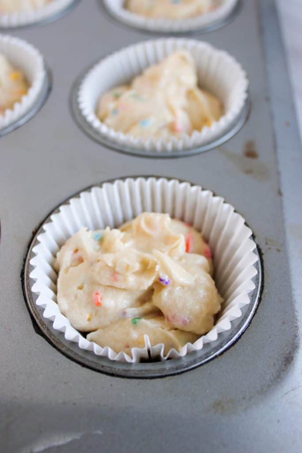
How far do you reckon the white paper cupcake liner at pixel (128,208) is from the spot at pixel (261,154) in centimetres? -> 5 cm
Taking the spot at pixel (88,267) as the reference, how far behind it is the spot at pixel (261,154) in depth in centimetres? -> 3 cm
In this picture, how far from the camera is the spot at pixel (234,381) in centimetres? -> 16 cm
The white paper cupcake liner at pixel (128,208) is how far from the camera in centimetres? -> 20 cm
i need the depth for the spot at pixel (22,195)
Use centimetres. -> 19 cm
